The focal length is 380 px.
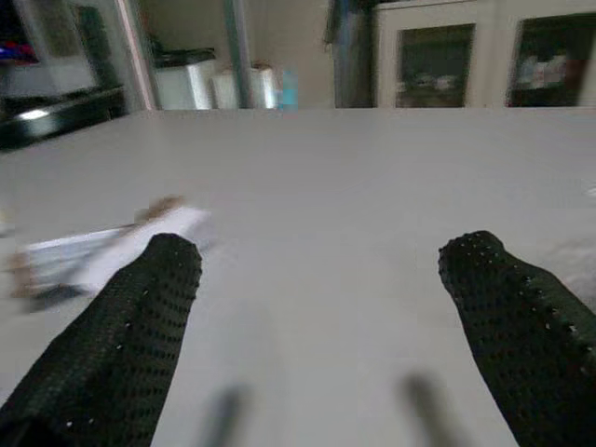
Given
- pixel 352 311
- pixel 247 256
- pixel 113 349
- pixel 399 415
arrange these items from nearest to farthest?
pixel 113 349
pixel 399 415
pixel 352 311
pixel 247 256

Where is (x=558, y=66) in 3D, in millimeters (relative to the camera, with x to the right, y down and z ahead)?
(869, -505, 1281)

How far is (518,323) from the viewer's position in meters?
0.07

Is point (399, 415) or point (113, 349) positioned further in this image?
point (399, 415)

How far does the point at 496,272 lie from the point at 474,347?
0.02 m

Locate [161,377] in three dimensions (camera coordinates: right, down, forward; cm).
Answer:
(-2.8, 3.3, 7.7)

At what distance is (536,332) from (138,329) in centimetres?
7.2

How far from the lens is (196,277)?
10.0 cm

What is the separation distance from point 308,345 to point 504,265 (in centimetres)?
12.2

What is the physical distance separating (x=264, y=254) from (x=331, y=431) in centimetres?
13.5

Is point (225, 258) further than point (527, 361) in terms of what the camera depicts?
Yes

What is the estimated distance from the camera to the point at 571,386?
61 millimetres

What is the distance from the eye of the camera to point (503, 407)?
7.8cm

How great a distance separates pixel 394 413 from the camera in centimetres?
14.9

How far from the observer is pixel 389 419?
146mm

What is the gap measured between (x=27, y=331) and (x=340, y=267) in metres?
0.18

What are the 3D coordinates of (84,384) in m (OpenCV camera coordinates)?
(-0.032, 0.025, 0.056)

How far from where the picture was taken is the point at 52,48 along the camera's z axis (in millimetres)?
1192

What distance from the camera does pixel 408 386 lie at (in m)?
0.16

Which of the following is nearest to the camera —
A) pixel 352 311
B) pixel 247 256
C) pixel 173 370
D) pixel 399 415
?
pixel 173 370

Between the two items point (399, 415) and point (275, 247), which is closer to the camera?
point (399, 415)

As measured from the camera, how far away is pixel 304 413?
0.499 feet

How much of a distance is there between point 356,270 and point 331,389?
0.09 m
